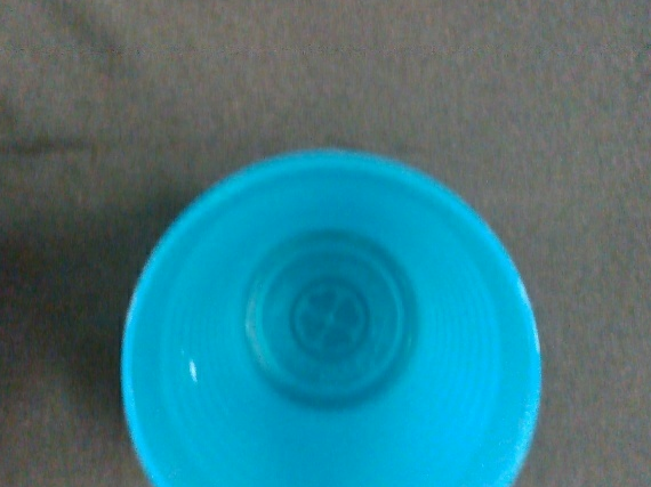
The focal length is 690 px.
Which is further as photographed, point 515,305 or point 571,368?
point 571,368

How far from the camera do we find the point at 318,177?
0.14m

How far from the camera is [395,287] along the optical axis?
0.686ft

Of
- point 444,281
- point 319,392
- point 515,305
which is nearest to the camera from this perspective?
point 515,305

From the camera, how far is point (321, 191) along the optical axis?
0.15m

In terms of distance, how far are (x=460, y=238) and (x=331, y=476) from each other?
0.219ft

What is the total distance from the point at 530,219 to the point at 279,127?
3.19 inches

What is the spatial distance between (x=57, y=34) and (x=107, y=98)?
2.4cm

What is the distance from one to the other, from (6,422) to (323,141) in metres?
0.13

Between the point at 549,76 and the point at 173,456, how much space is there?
0.15 meters

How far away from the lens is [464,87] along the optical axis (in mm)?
211

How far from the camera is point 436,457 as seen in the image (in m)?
0.15

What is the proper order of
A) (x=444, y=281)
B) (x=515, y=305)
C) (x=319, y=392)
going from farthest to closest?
(x=319, y=392) > (x=444, y=281) > (x=515, y=305)

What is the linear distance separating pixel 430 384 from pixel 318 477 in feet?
0.13

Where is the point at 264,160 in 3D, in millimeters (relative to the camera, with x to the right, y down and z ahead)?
(-19, -25, 211)

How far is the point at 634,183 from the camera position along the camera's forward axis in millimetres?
210

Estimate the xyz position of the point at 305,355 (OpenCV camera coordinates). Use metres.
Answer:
(-0.006, 0.034, 0.209)

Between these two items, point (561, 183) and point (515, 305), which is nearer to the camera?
point (515, 305)

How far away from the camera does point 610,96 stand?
0.690 feet

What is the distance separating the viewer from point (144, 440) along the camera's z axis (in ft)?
0.42

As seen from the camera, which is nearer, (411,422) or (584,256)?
(411,422)

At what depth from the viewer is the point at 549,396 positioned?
211mm

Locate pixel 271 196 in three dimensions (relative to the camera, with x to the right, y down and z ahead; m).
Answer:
(-0.011, -0.010, 0.144)
